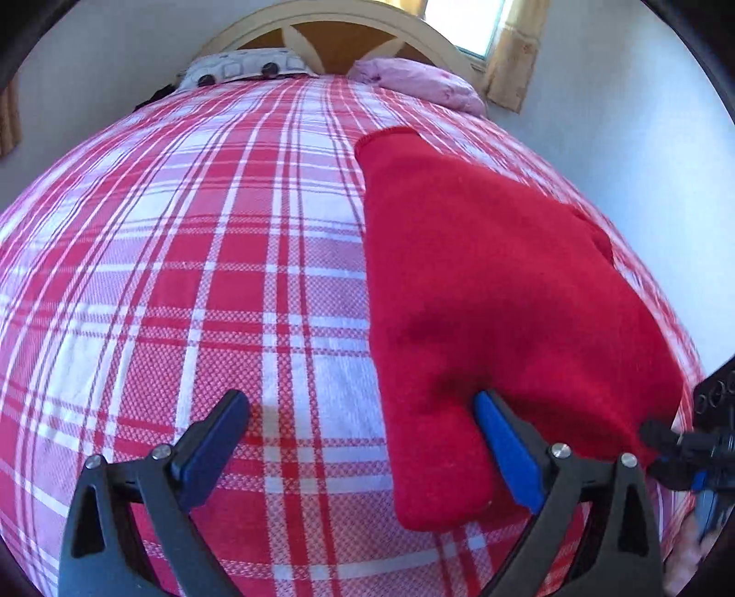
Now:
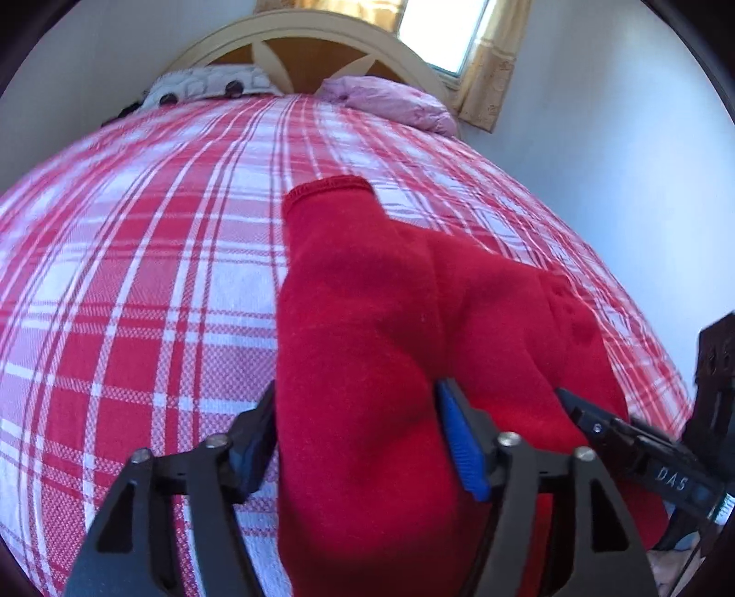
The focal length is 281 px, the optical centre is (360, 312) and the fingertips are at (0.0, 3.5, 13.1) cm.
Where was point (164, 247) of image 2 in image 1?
[255, 181]
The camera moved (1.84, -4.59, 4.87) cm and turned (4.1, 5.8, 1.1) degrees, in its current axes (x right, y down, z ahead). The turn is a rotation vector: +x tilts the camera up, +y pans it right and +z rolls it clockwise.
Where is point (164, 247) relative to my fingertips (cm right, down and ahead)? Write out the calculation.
Match in image 1: (255, 181)
Lens distortion: too large to triangulate
Depth ≈ 13.6 cm
Right of the camera ≈ -11.9 cm
Down from the camera ≈ -3.9 cm
From the fingertips = (right, down, depth) - fingertips = (-11.9, -3.9, 13.6) - (0.0, 3.5, 13.1) = (-11.9, -7.4, 0.5) cm
Between the fingers? no
